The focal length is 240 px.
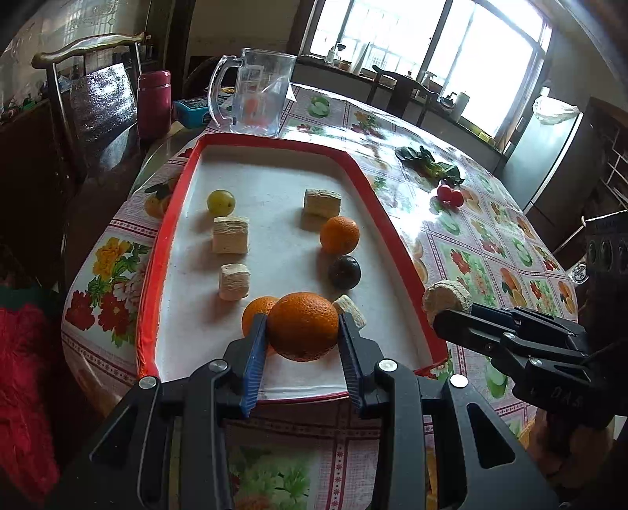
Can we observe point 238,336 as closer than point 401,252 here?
Yes

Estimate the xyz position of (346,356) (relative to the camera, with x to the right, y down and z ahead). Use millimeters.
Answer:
(19, 42, 94)

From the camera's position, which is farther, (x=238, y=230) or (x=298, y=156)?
(x=298, y=156)

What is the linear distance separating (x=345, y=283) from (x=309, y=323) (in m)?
0.09

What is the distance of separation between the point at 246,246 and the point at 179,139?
0.27 m

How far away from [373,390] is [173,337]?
12.8cm

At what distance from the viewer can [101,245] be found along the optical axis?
0.547 ft

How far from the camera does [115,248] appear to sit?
16.9 centimetres

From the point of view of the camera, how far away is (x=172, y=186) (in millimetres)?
234

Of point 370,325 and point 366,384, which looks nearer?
point 366,384

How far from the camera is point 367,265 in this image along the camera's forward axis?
0.739ft

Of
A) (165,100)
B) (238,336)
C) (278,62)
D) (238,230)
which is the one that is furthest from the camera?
(165,100)

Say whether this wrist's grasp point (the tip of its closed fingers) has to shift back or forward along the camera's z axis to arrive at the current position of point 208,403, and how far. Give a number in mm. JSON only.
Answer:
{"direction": "back", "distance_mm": 72}

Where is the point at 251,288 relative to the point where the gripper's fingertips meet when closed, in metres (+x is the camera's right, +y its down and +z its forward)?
(-0.038, -0.011, 0.048)

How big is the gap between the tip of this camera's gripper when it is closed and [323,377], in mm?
51

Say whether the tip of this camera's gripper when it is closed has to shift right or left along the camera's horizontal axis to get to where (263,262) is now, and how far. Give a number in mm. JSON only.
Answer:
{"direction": "left", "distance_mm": 31}

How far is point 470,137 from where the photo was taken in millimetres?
1326

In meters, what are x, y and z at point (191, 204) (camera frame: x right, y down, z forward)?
(-0.110, -0.053, 0.220)

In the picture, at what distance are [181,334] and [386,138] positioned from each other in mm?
535

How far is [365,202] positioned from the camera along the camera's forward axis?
27.6cm

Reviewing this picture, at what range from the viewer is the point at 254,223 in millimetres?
224

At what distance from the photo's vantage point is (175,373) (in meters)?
0.12

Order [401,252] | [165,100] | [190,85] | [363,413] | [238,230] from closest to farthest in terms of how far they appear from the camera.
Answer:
[363,413] < [238,230] < [401,252] < [165,100] < [190,85]

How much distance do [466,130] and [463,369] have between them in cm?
186.9

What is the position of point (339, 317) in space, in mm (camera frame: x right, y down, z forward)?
(18, 30, 115)

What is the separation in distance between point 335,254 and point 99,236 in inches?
10.14

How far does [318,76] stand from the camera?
129.1cm
